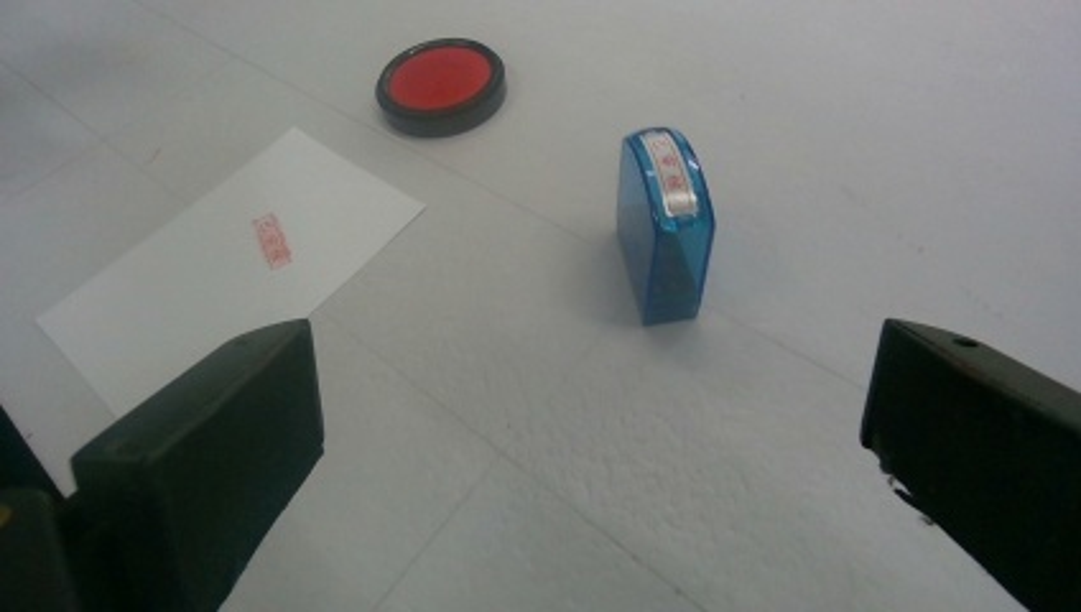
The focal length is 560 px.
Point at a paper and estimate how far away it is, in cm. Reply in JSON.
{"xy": [246, 261], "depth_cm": 25.3}
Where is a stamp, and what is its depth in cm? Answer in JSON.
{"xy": [268, 228], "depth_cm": 26.3}
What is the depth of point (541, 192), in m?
0.256
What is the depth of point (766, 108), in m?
0.271
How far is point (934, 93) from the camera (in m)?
0.265
